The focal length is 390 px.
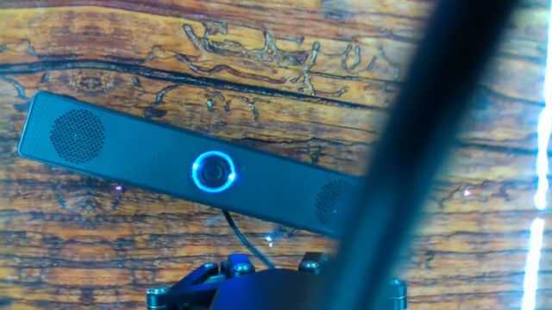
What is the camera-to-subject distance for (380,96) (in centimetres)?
39.9

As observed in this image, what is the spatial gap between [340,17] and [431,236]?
0.245 m

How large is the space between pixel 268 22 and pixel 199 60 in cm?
7.8

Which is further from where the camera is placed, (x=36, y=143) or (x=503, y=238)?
(x=503, y=238)

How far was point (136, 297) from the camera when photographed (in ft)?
1.289

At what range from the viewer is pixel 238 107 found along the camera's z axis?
39.0cm

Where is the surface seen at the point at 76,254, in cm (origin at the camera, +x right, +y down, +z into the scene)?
(-20.1, 9.3, 38.7)

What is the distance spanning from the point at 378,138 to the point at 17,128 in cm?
35.5

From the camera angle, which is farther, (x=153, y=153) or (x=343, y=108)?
(x=343, y=108)

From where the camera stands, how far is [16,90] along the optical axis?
1.226 feet

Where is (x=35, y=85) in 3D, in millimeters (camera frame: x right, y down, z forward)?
(-234, -72, 375)

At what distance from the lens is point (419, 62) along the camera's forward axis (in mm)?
399

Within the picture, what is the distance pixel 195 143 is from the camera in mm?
333

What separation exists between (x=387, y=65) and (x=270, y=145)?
145 millimetres

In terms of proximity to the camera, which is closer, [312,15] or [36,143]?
[36,143]

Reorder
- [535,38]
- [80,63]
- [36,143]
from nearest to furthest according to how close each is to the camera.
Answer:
[36,143], [80,63], [535,38]

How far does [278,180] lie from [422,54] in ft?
0.662

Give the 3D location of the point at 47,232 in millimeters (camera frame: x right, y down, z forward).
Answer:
(-228, 70, 383)

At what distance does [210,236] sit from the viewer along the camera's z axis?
395 mm

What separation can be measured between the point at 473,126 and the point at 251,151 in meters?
0.238

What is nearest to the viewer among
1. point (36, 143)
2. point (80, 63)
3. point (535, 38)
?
point (36, 143)

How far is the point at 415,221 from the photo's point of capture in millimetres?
409

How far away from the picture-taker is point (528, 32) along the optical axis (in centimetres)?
40.5
